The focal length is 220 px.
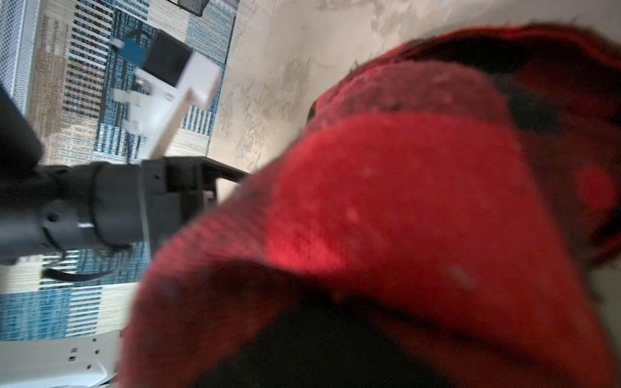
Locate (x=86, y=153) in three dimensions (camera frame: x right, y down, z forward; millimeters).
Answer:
(-545, -89, 538)

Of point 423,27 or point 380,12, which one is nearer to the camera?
point 423,27

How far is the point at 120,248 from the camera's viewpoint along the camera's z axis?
0.148 metres

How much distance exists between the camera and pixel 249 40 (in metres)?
0.475

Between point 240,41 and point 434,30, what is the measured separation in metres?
0.497

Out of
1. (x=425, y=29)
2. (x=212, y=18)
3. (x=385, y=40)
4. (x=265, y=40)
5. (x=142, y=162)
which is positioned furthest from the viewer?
(x=212, y=18)

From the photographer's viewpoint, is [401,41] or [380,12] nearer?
[401,41]

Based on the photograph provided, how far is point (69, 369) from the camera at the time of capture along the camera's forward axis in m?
0.310

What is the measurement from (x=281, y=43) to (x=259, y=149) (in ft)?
0.532

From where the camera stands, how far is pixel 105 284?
628mm

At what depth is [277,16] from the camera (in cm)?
37.4

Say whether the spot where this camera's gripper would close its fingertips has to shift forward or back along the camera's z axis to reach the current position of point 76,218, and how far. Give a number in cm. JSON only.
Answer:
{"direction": "forward", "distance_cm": 4.1}

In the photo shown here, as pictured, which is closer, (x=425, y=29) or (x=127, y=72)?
(x=425, y=29)

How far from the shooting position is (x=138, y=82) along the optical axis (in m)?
0.157

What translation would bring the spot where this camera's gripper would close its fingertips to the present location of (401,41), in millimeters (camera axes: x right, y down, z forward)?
(78, -165, 84)

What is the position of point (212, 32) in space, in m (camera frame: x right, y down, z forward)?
(-0.274, -0.431, 0.631)

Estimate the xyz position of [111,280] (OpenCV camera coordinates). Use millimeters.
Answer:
(-569, 242, 635)

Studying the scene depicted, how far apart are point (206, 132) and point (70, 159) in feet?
1.038

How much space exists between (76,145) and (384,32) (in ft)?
2.318

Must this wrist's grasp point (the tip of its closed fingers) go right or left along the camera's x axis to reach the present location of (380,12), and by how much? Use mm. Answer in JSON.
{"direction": "right", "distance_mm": 68}

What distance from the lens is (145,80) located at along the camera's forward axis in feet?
0.509

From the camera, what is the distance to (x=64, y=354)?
0.314m

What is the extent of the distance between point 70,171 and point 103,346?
1.175 ft

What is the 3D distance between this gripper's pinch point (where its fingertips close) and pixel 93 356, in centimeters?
44.5

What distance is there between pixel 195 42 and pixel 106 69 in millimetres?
225

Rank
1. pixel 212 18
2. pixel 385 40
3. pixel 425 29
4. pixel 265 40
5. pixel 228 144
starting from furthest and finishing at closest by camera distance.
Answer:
pixel 212 18 → pixel 228 144 → pixel 265 40 → pixel 385 40 → pixel 425 29

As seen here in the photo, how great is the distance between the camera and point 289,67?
318mm
